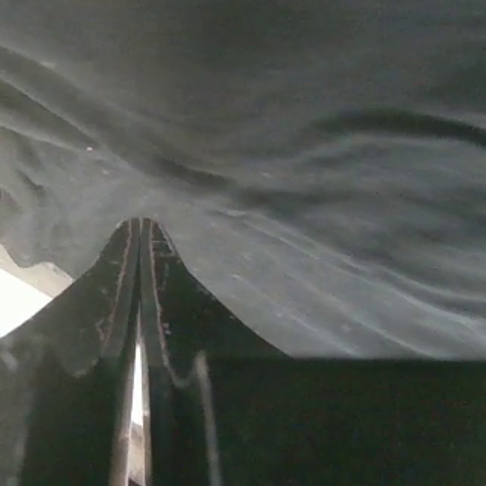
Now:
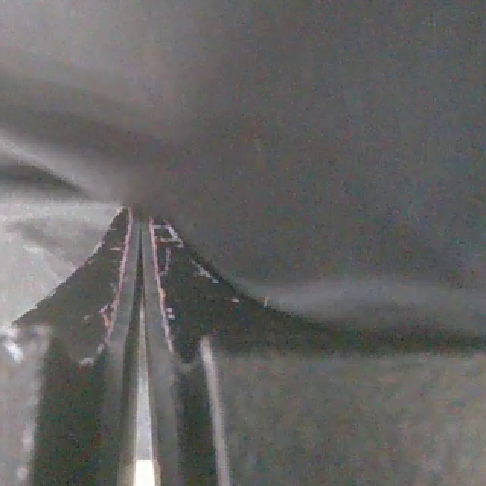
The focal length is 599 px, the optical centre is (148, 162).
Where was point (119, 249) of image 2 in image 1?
moved
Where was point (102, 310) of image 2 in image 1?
moved
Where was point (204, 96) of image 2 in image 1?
out of view
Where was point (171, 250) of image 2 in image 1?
moved
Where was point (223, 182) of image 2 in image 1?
out of view
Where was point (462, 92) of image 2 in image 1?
out of view
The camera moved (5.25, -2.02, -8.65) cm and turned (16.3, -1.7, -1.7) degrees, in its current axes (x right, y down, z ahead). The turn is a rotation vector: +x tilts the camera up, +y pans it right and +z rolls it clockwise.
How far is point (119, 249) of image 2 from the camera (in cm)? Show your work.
Match in image 1: it moved, so can't triangulate
Estimated depth ≈ 12.7 cm
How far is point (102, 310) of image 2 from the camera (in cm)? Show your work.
Match in image 1: it moved, so can't triangulate
Estimated depth ≈ 9.6 cm
